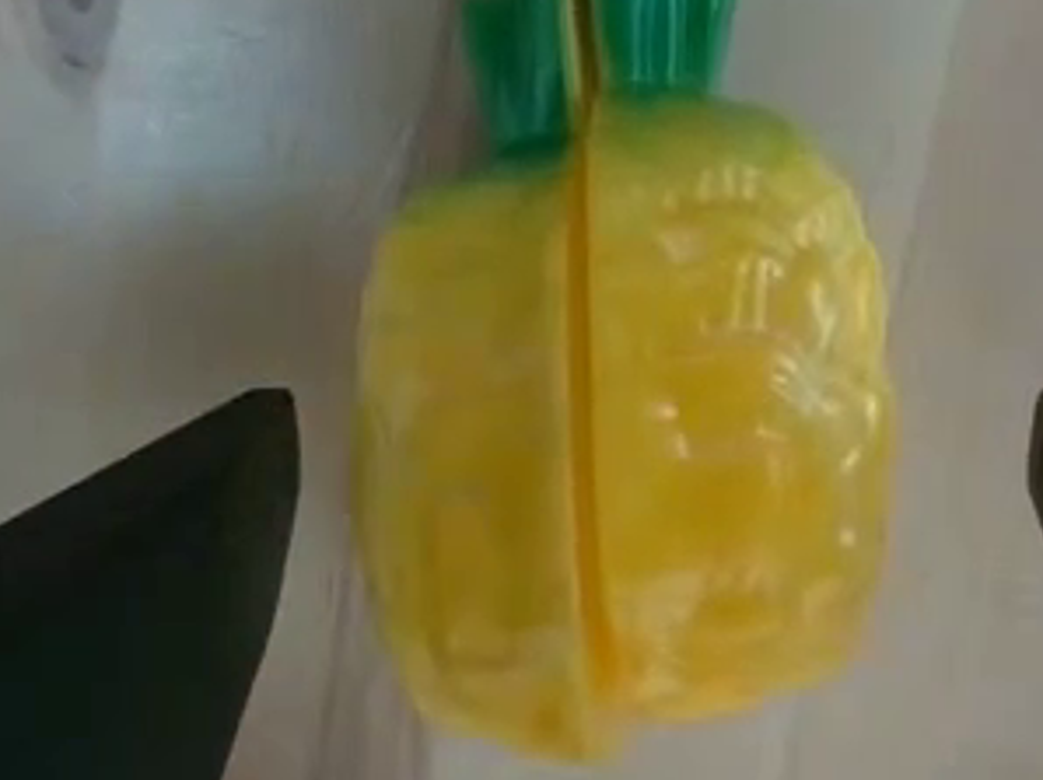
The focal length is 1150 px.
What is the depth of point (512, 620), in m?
0.089
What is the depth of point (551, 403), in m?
0.087
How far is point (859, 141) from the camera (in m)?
0.128
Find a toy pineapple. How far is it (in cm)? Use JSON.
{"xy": [624, 421], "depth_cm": 8.7}
